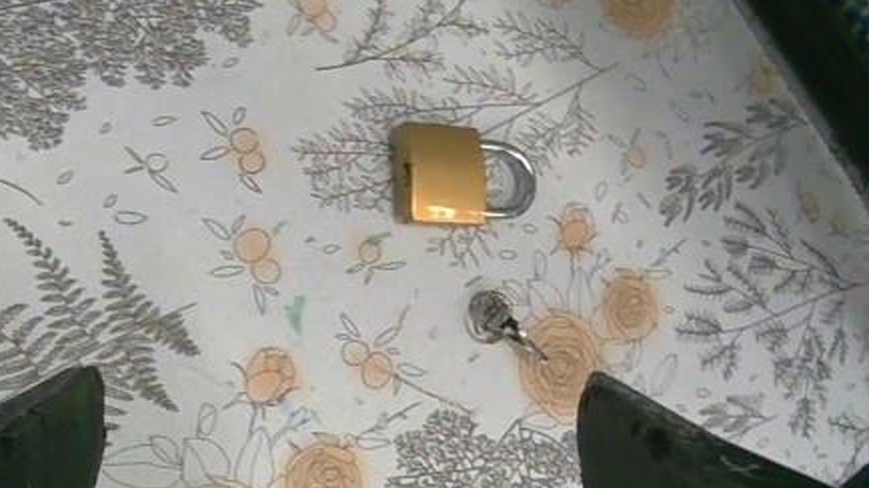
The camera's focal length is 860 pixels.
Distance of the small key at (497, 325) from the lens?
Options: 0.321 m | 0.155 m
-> 0.321 m
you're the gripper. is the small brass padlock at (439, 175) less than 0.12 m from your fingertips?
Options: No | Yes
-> No
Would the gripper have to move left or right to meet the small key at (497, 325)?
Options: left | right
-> right
